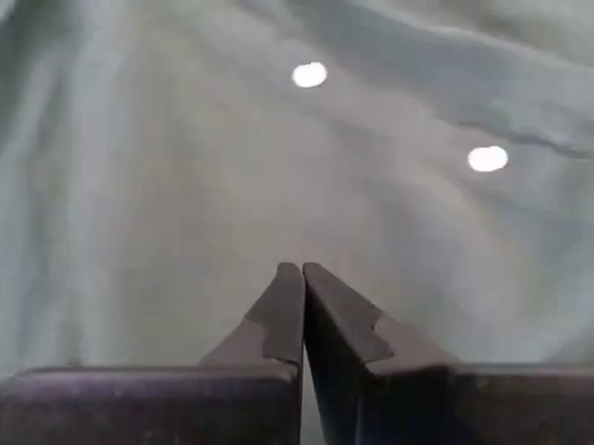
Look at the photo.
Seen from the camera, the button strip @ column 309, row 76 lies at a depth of 22.0cm.
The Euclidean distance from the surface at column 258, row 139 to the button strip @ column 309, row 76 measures 4.8cm.
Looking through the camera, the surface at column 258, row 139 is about 20.7cm away.
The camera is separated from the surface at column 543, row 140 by 23.0cm.
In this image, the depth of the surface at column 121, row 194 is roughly 18.7cm.
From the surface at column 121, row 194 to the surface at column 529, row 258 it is 21.0cm.
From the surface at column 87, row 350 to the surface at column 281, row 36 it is 18.8cm.
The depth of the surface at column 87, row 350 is 17.0cm.
